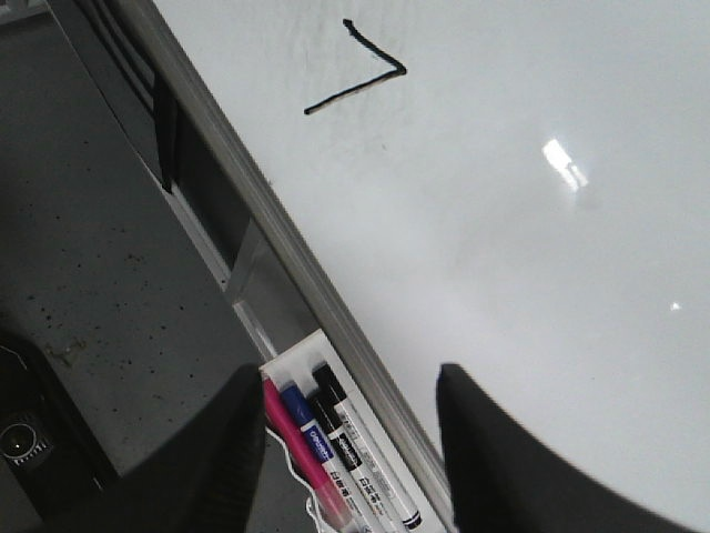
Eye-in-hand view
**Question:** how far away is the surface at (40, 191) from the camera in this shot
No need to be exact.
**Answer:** About 107 centimeters

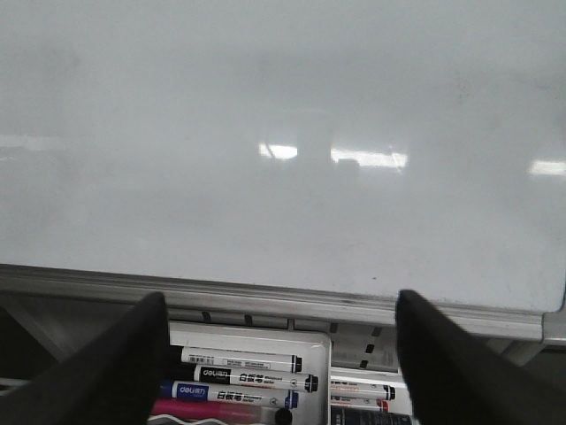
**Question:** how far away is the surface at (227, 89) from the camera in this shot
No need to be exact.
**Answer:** About 26 centimeters

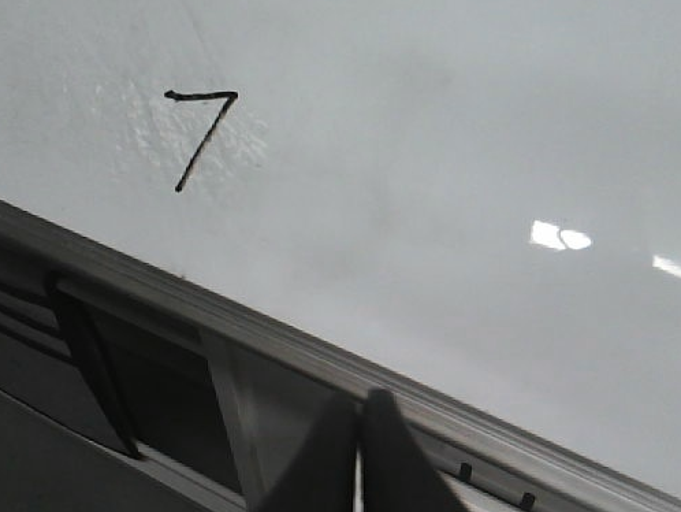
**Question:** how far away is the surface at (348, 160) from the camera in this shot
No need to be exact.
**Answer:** About 31 centimeters

